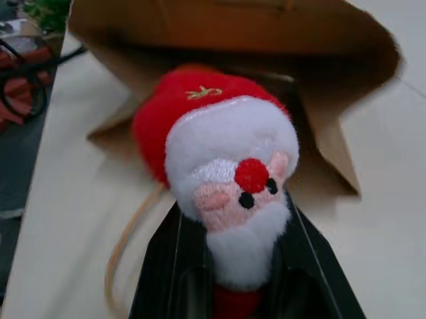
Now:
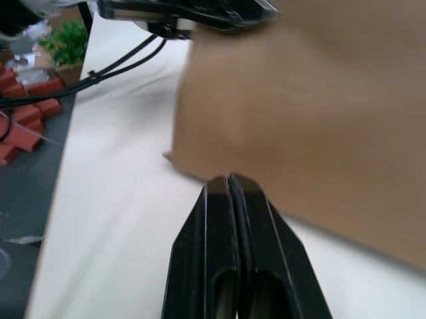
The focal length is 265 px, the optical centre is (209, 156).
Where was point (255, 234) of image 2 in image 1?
on the gripper
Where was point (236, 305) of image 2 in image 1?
on the gripper
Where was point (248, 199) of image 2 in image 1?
on the gripper
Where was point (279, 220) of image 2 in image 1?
on the gripper
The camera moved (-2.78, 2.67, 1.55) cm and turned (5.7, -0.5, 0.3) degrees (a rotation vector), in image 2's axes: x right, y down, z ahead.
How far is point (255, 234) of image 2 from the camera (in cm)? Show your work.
Same point in image 1: it moves with the camera, so can't triangulate
Depth ≈ 6.2 cm
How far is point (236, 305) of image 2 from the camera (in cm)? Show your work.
Same point in image 1: it moves with the camera, so can't triangulate
Depth ≈ 6.0 cm
